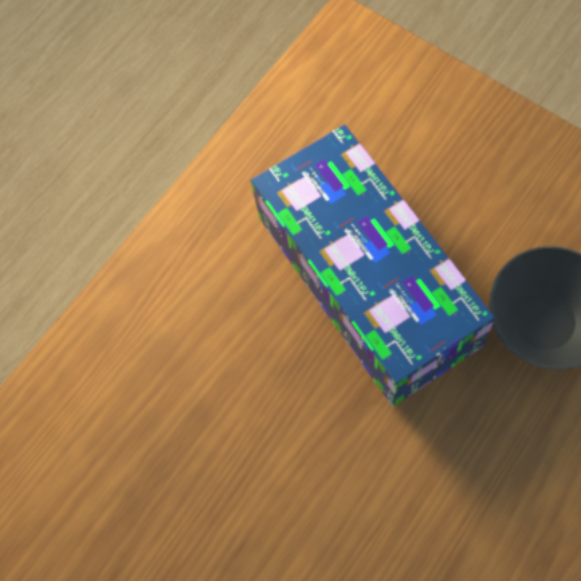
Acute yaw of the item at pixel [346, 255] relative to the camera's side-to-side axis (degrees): 57°
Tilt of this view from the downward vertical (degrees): 21°
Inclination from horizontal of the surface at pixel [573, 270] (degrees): 57°
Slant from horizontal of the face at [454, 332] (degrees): 1°
